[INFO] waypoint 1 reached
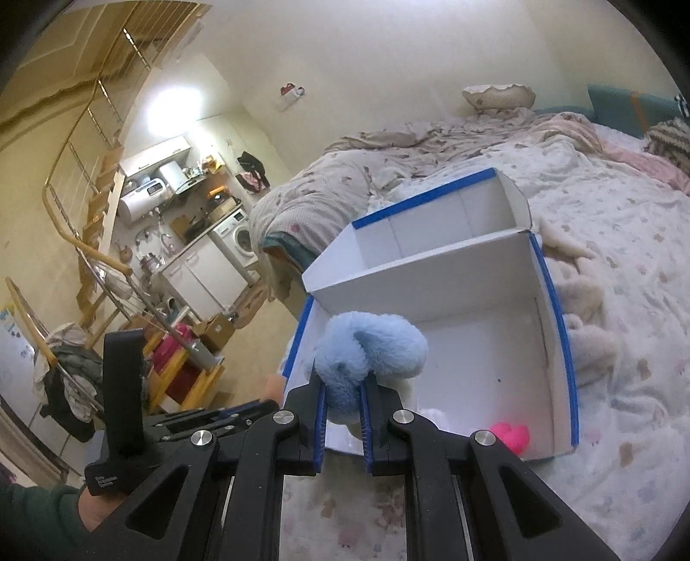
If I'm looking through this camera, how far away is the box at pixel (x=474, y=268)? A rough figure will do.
1 ft
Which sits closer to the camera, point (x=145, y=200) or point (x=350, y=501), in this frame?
point (x=350, y=501)
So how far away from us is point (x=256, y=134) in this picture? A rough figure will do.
10 ft
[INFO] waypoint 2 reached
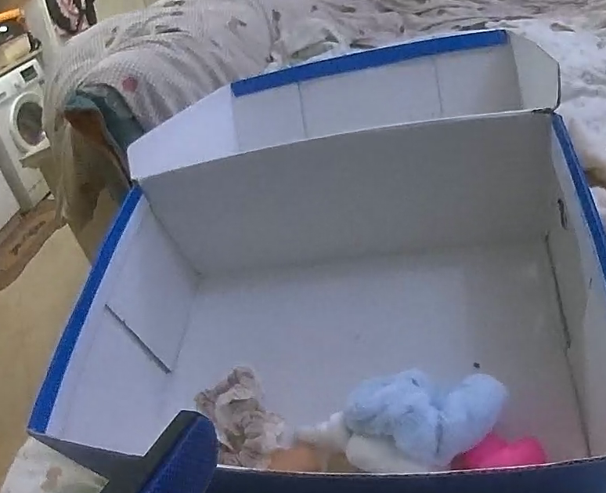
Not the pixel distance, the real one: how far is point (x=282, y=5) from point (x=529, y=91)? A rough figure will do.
3 ft
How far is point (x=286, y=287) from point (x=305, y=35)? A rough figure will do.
3 ft
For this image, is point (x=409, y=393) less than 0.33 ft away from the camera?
no
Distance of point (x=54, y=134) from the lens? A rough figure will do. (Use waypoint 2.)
3 ft
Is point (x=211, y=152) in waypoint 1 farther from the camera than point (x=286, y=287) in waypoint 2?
yes
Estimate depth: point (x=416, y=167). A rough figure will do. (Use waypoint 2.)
1 ft
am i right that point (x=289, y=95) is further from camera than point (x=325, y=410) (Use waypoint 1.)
yes
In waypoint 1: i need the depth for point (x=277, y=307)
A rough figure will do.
7 ft
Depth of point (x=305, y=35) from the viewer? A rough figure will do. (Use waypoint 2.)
4 ft
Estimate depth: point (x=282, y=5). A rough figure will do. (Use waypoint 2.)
4 ft
